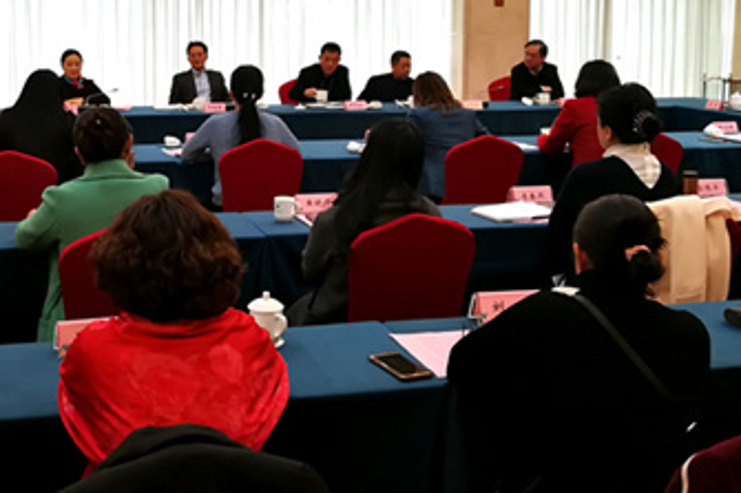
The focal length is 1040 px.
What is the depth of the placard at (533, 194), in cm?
451.9
